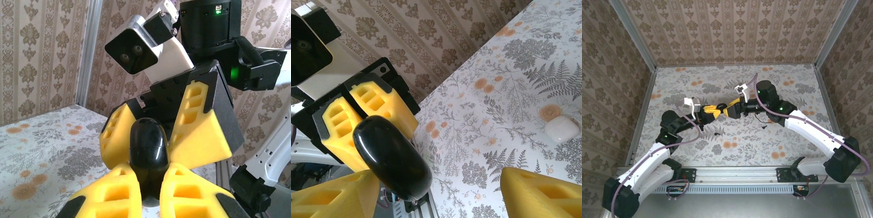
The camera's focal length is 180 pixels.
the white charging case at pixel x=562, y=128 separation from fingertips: 30.4 cm
